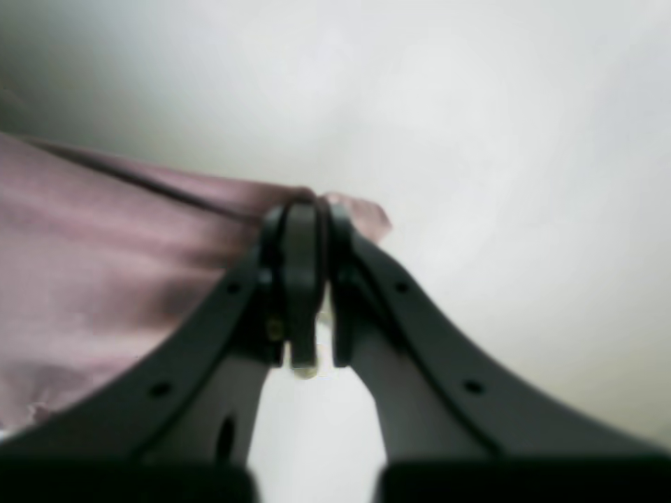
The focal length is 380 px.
i need the depth for the spot at pixel (476,381)
A rough figure will do.

roughly 6 centimetres

Distance of the spot at pixel (452,384) from the lens? A rough figure will do.

roughly 6 centimetres

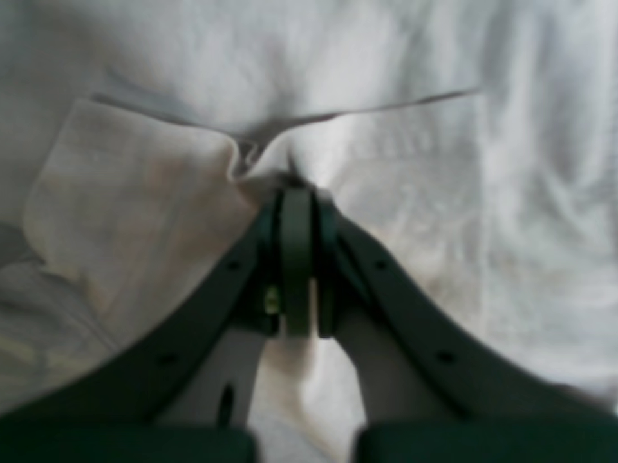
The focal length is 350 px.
i need the depth for the t-shirt seen at (152,211)
A rough figure will do.

roughly 13 centimetres

Distance of the spot at pixel (137,129) from the lens? A rough figure will do.

roughly 13 centimetres

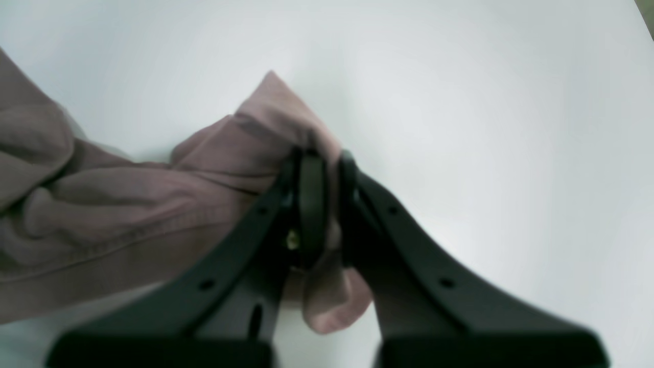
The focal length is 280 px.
i need the depth for the spot at pixel (209,280)
A rough figure will do.

roughly 6 centimetres

Distance of the spot at pixel (461,327) from the lens? A rough figure will do.

roughly 5 centimetres

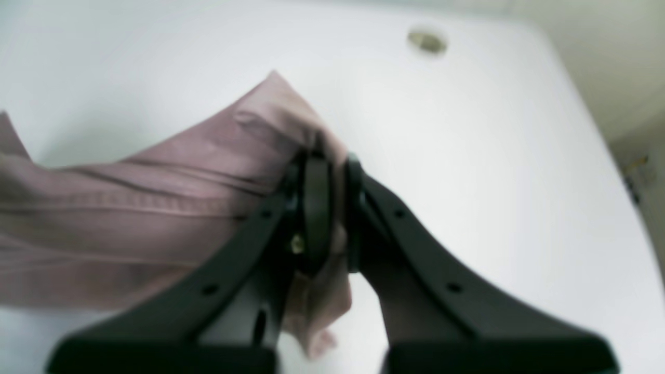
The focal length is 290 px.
i need the depth for the spot at pixel (226,269)
A rough figure will do.

roughly 7 centimetres

Distance of the spot at pixel (422,350) from the lens? A rough figure will do.

roughly 4 centimetres

